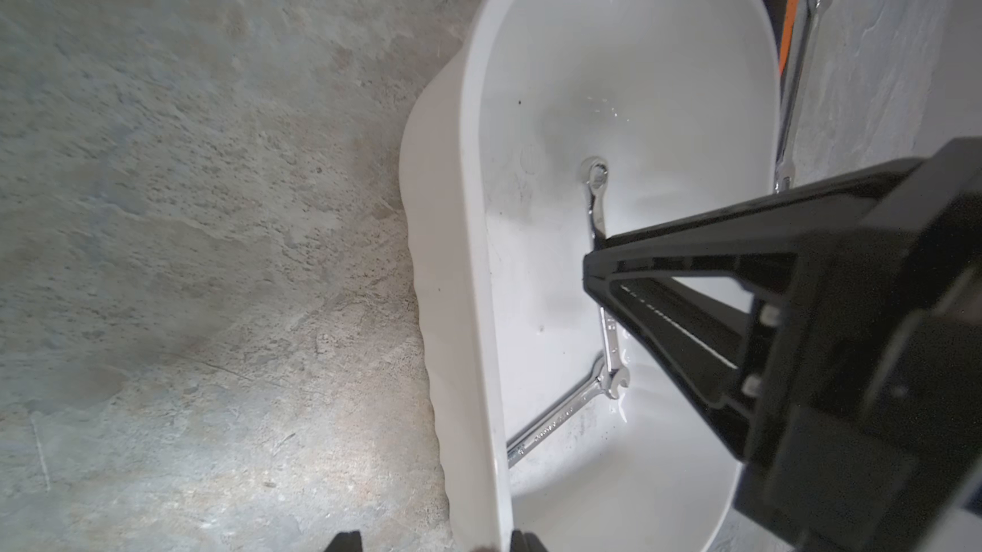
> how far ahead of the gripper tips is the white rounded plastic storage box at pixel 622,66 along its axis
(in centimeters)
about 13.2 cm
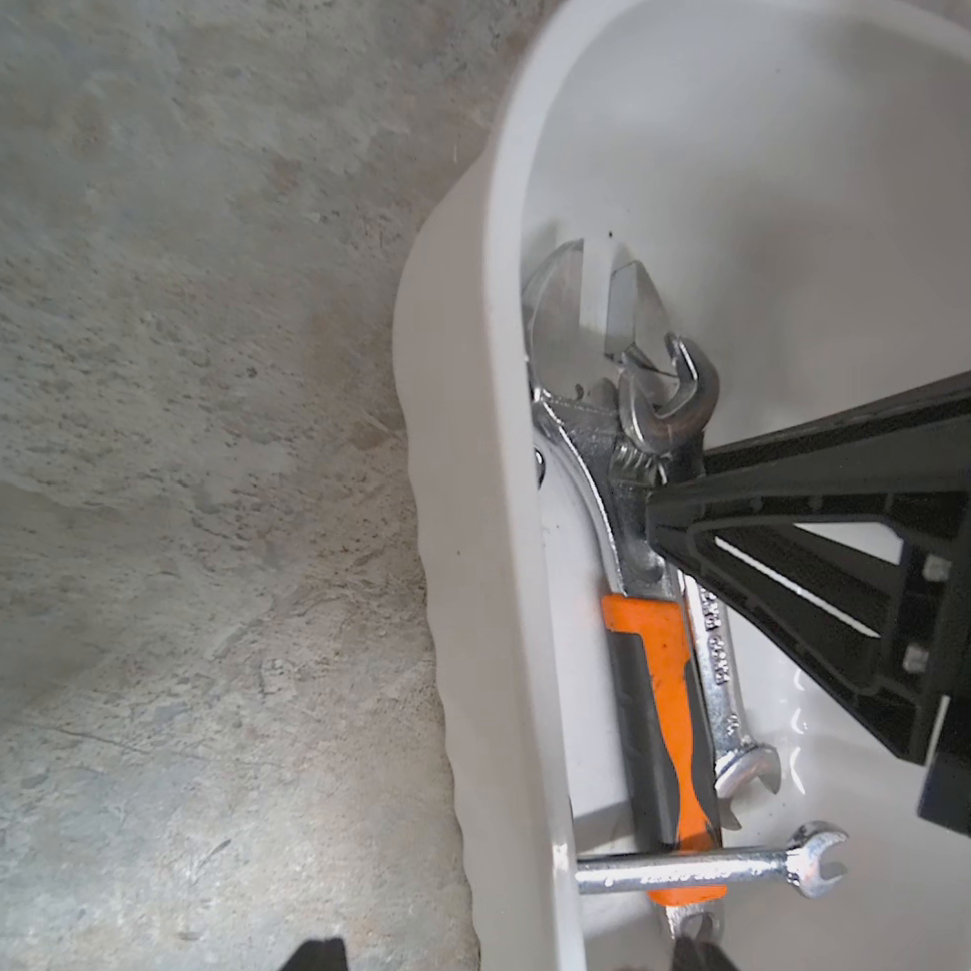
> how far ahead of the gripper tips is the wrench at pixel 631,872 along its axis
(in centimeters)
about 7.1 cm
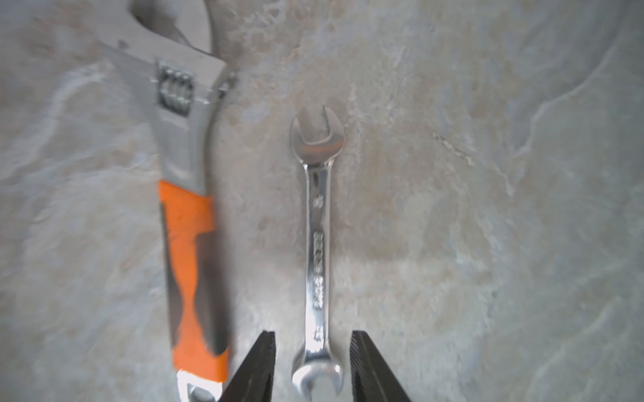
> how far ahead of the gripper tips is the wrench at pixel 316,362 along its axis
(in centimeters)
about 1.8 cm
